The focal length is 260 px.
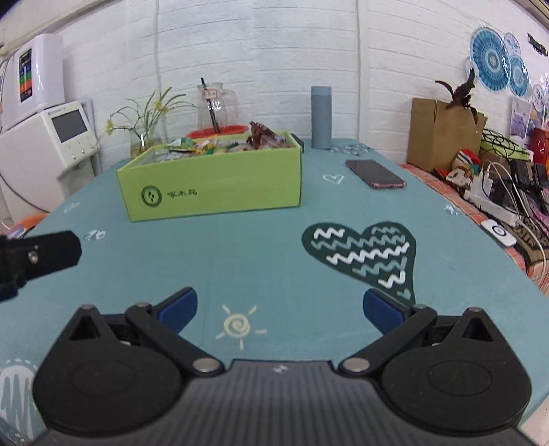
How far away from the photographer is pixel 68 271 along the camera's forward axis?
0.260 metres

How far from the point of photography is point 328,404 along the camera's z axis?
44 millimetres

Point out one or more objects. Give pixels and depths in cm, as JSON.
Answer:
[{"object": "phone", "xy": [376, 174], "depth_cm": 49.0}, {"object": "table", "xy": [457, 246], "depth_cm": 28.6}, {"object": "grey bottle", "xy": [320, 116], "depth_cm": 66.5}]

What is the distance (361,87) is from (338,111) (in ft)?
0.403

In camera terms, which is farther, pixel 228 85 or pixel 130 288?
pixel 228 85

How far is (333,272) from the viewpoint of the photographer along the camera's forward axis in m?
0.261

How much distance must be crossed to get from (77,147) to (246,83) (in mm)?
606

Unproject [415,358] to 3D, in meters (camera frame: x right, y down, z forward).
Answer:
(0.035, 0.034, 0.055)

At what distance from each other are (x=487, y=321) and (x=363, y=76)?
2.892 feet

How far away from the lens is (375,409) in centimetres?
4.1

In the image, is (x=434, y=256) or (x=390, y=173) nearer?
(x=434, y=256)

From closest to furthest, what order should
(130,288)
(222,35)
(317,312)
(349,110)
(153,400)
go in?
(153,400), (317,312), (130,288), (222,35), (349,110)

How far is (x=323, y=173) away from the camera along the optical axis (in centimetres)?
52.0

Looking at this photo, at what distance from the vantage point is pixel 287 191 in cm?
37.1

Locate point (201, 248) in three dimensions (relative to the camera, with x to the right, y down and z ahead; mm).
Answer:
(-101, 26, 304)

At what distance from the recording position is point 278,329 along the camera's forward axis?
7.94 inches

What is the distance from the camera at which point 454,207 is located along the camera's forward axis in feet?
1.232

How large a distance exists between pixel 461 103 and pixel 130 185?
0.956m
